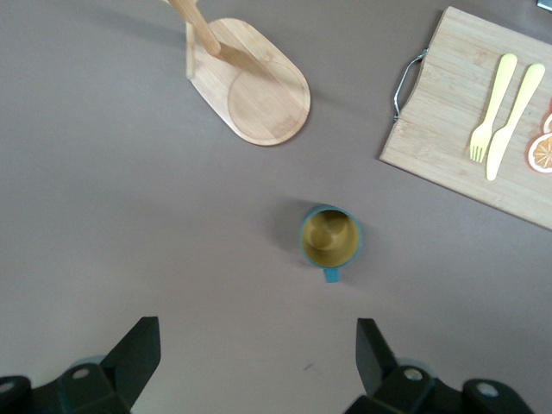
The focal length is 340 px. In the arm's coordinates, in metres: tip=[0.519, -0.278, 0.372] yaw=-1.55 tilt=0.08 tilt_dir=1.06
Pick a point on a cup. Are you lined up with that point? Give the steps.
Cup: pixel (330, 236)
Spot straight below the gripper: (288, 237)
Error right in the image ~ 0.068 m
Error up in the image ~ 0.001 m
Image right, in the arm's axes = (cos(yaw), sin(yaw)) = (cos(-1.55), sin(-1.55)) = (0.021, -1.000)
Image up, in the arm's axes = (-sin(yaw), cos(yaw)) = (1.000, 0.021)
Move = error right * image right + error up * image up = 0.068 * (0.021, -1.000) + 0.001 * (1.000, 0.021) = (0.002, -0.068) m
New position = tip + move = (0.519, -0.278) + (0.002, -0.068) = (0.521, -0.346) m
Distance to move = sqrt(0.002**2 + (-0.068)**2) = 0.068 m
Lined up (within 0.02 m)? 0.068 >= 0.02, so no
